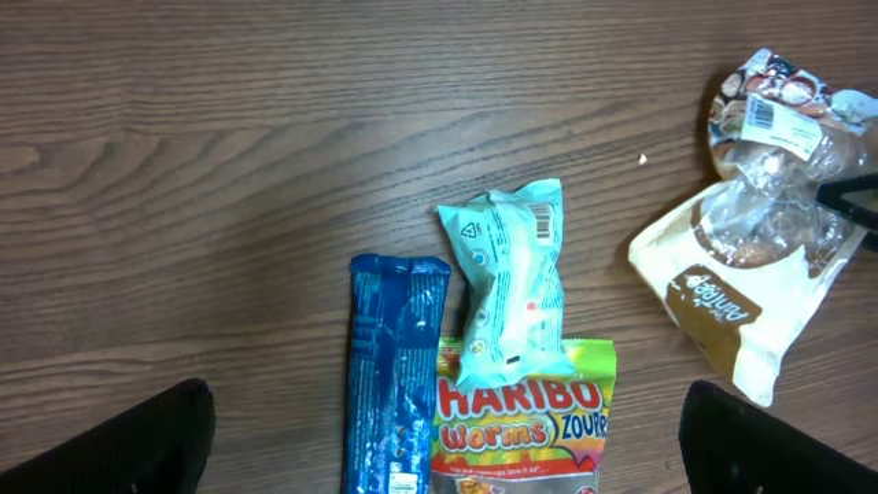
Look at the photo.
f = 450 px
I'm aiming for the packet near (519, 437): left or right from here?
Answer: right
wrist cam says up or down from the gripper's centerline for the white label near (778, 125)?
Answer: up
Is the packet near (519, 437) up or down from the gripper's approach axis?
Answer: down
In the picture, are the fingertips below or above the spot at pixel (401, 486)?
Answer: above
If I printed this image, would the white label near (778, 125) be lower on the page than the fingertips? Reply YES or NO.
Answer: NO
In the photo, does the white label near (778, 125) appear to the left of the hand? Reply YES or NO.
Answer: NO
